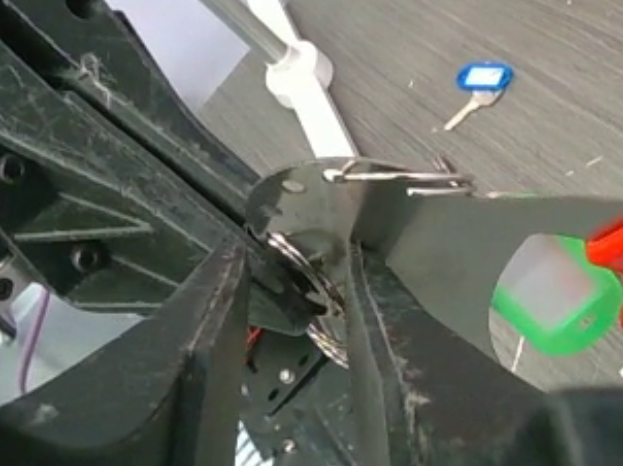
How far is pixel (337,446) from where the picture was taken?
22.2in
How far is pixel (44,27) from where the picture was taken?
6.6in
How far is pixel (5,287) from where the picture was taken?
8.1in
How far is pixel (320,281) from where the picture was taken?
6.0in
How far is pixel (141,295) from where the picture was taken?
7.6in
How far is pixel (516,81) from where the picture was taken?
23.1in
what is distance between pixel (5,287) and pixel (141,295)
1.6in
